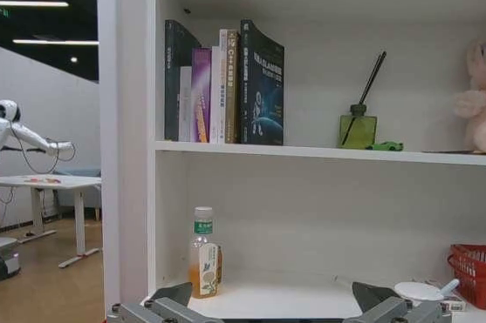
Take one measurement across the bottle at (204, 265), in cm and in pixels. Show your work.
Real size ≈ 20.4 cm
Edge pixels: (204, 206), (204, 297)
Size in the image = 297 − 206 = 91 px
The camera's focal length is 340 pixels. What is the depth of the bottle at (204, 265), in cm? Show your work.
Depth = focal length × real size ÷ size in the image = 340 × 20.4 ÷ 91 = 76.2 cm
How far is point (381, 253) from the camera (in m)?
0.936
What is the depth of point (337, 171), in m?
0.916
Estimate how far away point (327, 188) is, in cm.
92.6
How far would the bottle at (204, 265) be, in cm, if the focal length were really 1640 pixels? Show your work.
Depth = focal length × real size ÷ size in the image = 1640 × 20.4 ÷ 91 = 367.6 cm
